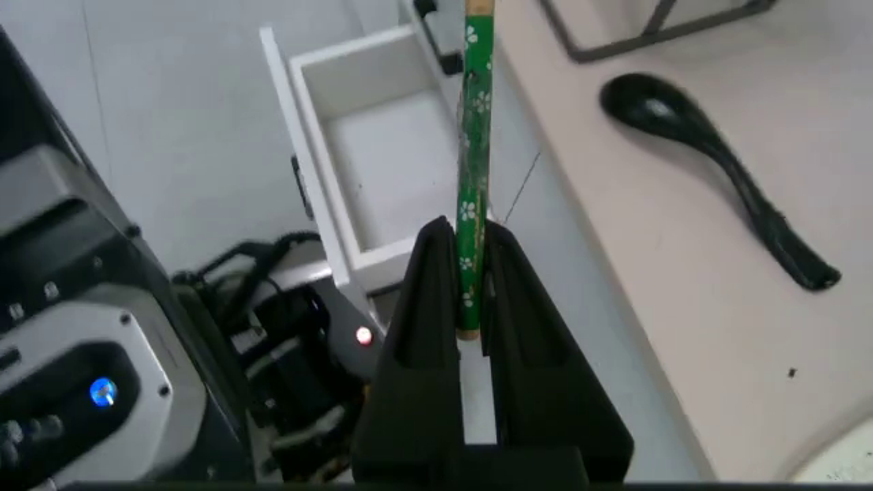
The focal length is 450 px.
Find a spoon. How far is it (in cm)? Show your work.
Pixel: (641, 100)
Opposite edges: (617, 77), (841, 277)
Size in pixels = sqrt((841 - 617)^2 + (277 - 77)^2) = 300 px
Physical size ≈ 16.8 cm
Distance = focal length * physical size / size in pixels = 450 * 16.8 / 300 = 25.2 cm
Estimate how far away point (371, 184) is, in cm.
72.0
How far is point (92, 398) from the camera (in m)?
0.293
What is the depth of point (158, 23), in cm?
123.6
